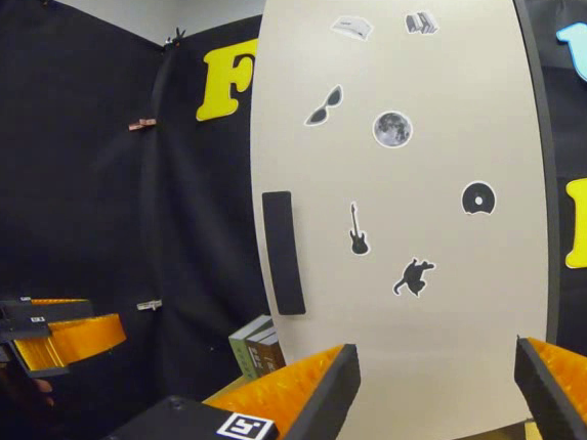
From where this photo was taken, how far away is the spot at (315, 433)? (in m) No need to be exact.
0.08 m
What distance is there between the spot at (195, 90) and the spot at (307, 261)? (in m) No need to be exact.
0.91 m
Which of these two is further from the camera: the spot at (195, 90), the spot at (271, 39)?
the spot at (195, 90)
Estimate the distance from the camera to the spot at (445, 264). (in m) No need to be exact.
0.31 m
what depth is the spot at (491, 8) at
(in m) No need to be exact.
0.27 m
